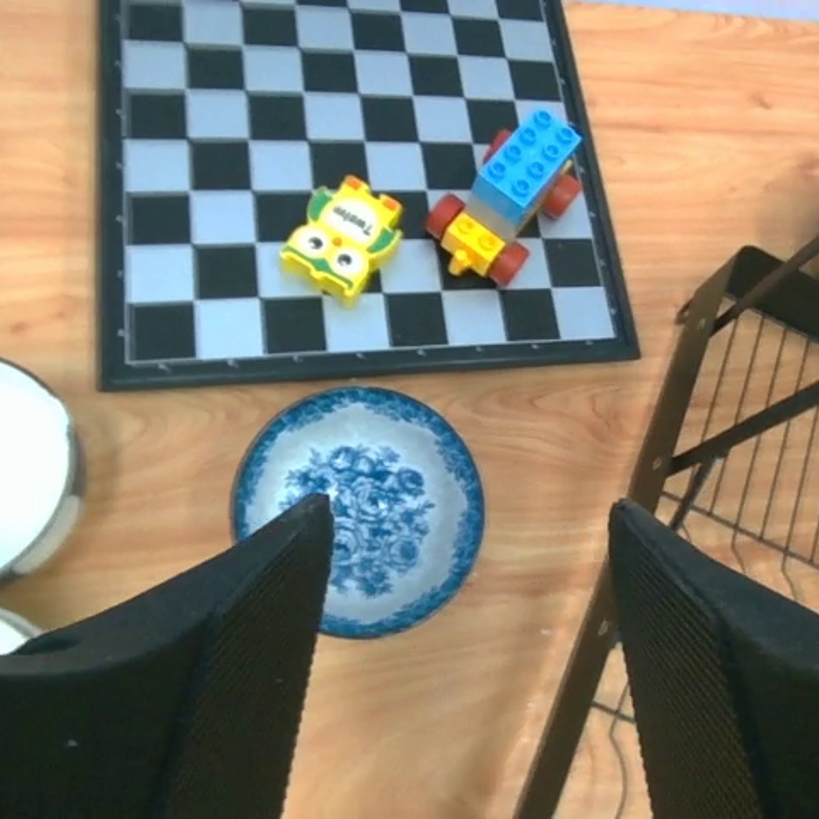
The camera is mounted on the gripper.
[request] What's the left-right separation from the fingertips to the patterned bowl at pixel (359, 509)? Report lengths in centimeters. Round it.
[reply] Left 6cm
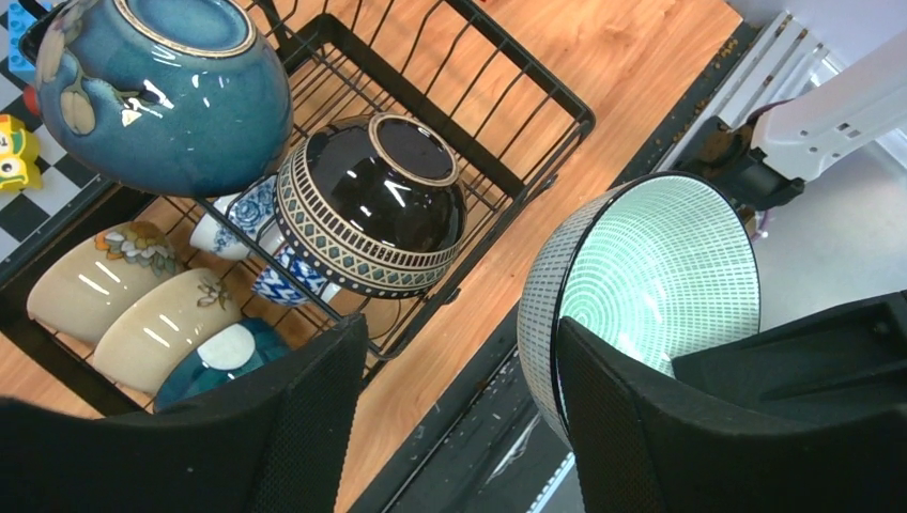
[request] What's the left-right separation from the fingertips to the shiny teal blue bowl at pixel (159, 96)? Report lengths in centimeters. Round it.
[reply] Left 14cm
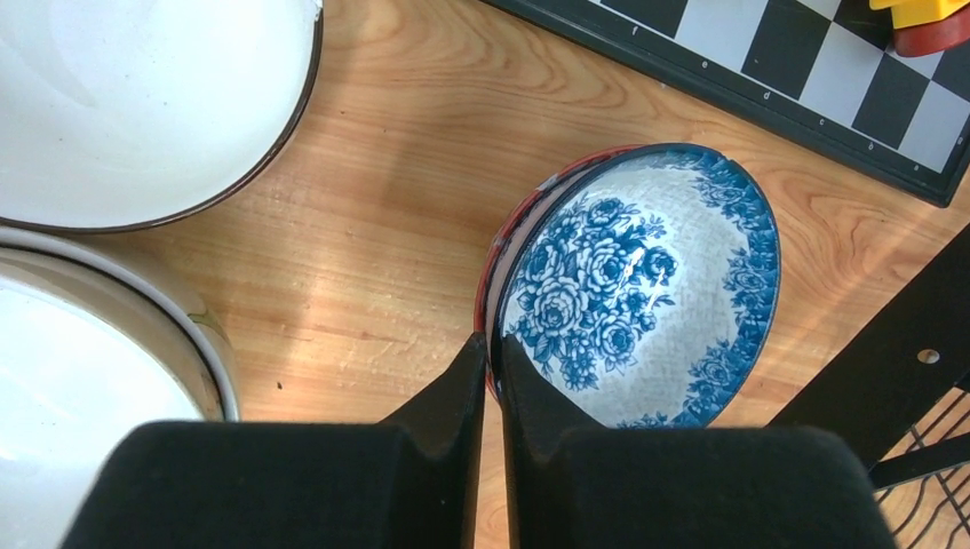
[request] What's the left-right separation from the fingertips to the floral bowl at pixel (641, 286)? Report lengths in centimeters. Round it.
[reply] Right 6cm
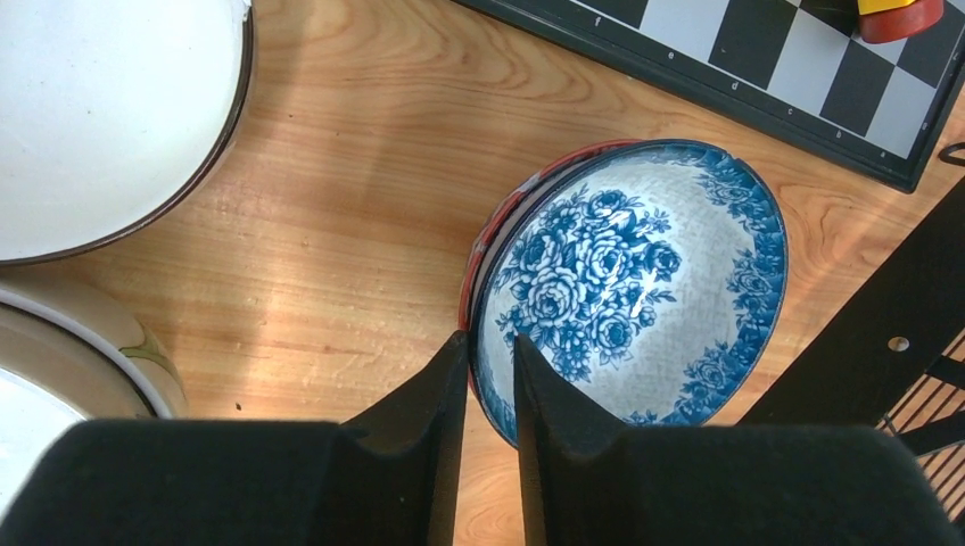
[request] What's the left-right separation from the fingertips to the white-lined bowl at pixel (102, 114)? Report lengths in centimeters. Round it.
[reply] Left 12cm
